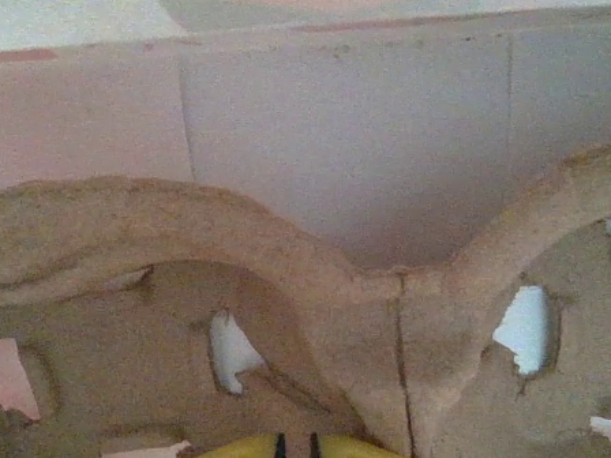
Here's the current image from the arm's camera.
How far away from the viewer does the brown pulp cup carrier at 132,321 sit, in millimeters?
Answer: 105 mm or so.
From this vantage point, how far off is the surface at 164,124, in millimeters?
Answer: Estimated at 109 mm.
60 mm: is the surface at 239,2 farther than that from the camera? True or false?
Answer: true
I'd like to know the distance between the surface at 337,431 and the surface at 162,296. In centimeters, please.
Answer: Looks like 4 cm.
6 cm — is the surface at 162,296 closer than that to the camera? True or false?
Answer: false
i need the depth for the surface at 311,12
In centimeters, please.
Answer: Depth: 10 cm.
